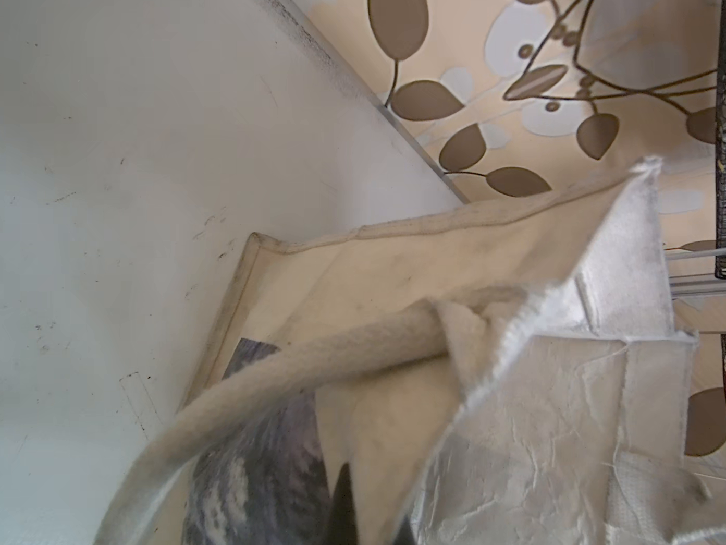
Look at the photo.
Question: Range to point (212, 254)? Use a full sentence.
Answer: Point (212, 254) is at a depth of 0.310 m.

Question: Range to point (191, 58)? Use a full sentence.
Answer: Point (191, 58) is at a depth of 0.320 m.

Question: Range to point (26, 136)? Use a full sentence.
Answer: Point (26, 136) is at a depth of 0.237 m.

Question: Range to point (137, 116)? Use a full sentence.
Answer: Point (137, 116) is at a depth of 0.284 m.

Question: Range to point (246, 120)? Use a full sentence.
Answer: Point (246, 120) is at a depth of 0.349 m.

